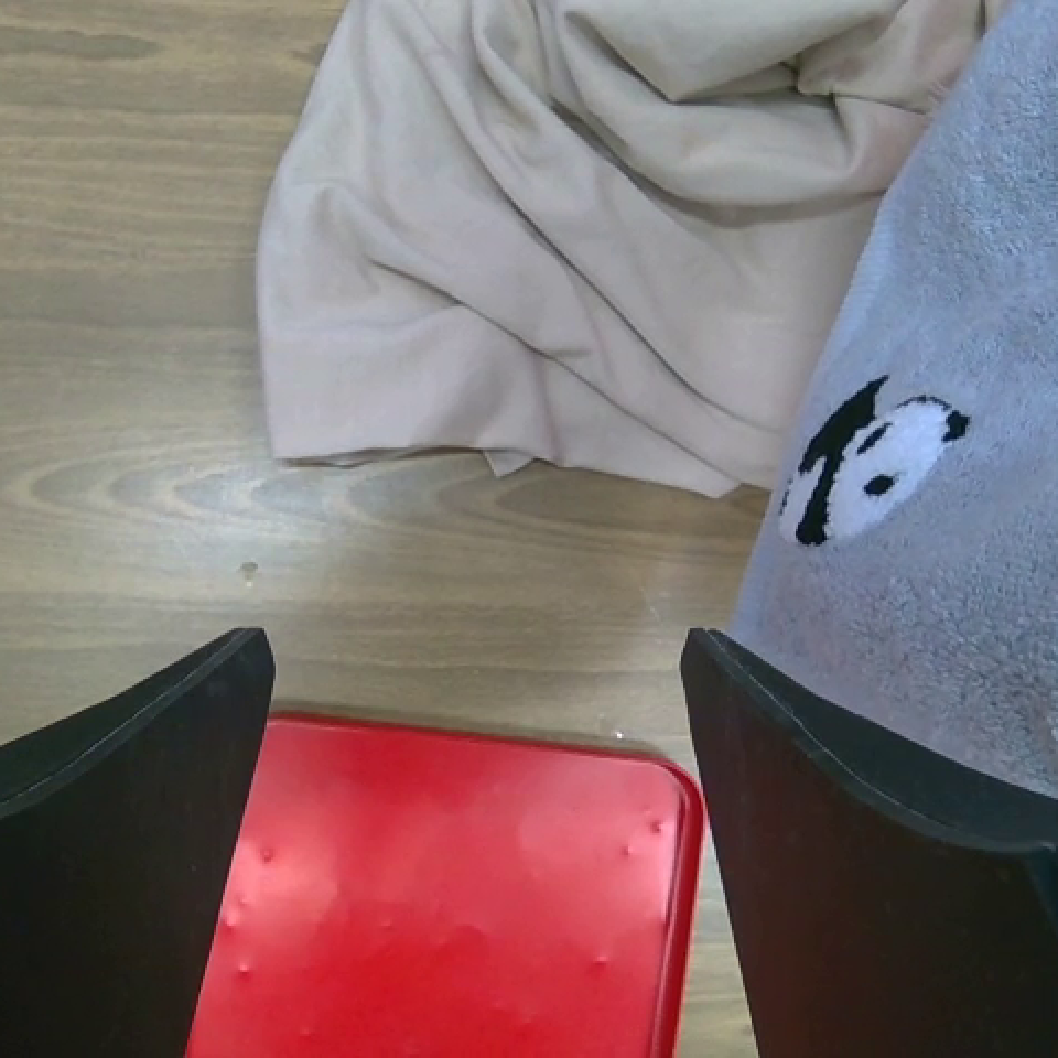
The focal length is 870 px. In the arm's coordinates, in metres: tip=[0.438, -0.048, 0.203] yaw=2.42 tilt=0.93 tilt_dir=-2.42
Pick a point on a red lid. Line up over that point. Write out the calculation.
Red lid: pixel (444, 893)
Spot straight below the gripper: (417, 610)
Offset right in the image ≈ 0.011 m
Offset up in the image ≈ -0.108 m
Image right, in the arm's axes = (cos(yaw), sin(yaw)) = (cos(2.42), sin(2.42)) = (-0.751, 0.661)
Image up, in the arm's axes = (-sin(yaw), cos(yaw)) = (-0.661, -0.751)
Move = offset right · image right + offset up · image up = 0.011 · (-0.751, 0.661) + (-0.108) · (-0.661, -0.751) = (0.063, 0.088) m
Target = tip + move = (0.438, -0.048) + (0.063, 0.088) = (0.501, 0.040) m
Length of the move = √(0.063² + 0.088²) = 0.108 m
Already lined up (within 0.02 m)? 0.108 ≥ 0.02, so no
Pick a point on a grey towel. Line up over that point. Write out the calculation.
Grey towel: pixel (981, 567)
Spot straight below the gripper: (417, 610)
Offset right in the image ≈ 0.083 m
Offset up in the image ≈ 0.013 m
Image right, in the arm's axes = (cos(yaw), sin(yaw)) = (cos(2.42), sin(2.42)) = (-0.751, 0.661)
Image up, in the arm's axes = (-sin(yaw), cos(yaw)) = (-0.661, -0.751)
Move = offset right · image right + offset up · image up = 0.083 · (-0.751, 0.661) + 0.013 · (-0.661, -0.751) = (-0.071, 0.045) m
Target = tip + move = (0.438, -0.048) + (-0.071, 0.045) = (0.367, -0.003) m
Length of the move = √((-0.071)² + 0.045²) = 0.084 m
Already lined up (within 0.02 m)? 0.084 ≥ 0.02, so no
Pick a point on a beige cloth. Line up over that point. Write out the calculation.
Beige cloth: pixel (565, 225)
Spot straight below the gripper: (417, 610)
Offset right in the image ≈ 0.051 m
Offset up in the image ≈ 0.138 m
Image right, in the arm's axes = (cos(yaw), sin(yaw)) = (cos(2.42), sin(2.42)) = (-0.751, 0.661)
Image up, in the arm's axes = (-sin(yaw), cos(yaw)) = (-0.661, -0.751)
Move = offset right · image right + offset up · image up = 0.051 · (-0.751, 0.661) + 0.138 · (-0.661, -0.751) = (-0.130, -0.070) m
Target = tip + move = (0.438, -0.048) + (-0.130, -0.070) = (0.308, -0.118) m
Length of the move = √((-0.130)² + (-0.070)²) = 0.148 m
Already lined up (within 0.02 m)? 0.148 ≥ 0.02, so no
